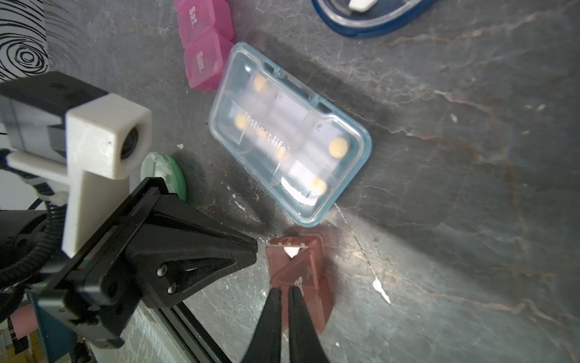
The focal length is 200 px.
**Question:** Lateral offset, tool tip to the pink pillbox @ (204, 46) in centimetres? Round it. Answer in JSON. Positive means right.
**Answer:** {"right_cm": -6}

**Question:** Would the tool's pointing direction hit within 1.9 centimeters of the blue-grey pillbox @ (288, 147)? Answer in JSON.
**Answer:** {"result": false}

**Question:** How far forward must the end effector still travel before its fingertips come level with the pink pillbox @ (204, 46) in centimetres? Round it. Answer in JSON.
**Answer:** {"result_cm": 11}

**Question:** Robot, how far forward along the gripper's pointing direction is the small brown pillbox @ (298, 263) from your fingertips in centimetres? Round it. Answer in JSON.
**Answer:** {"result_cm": 4}

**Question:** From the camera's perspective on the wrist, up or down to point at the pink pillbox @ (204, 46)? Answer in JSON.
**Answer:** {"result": "up"}

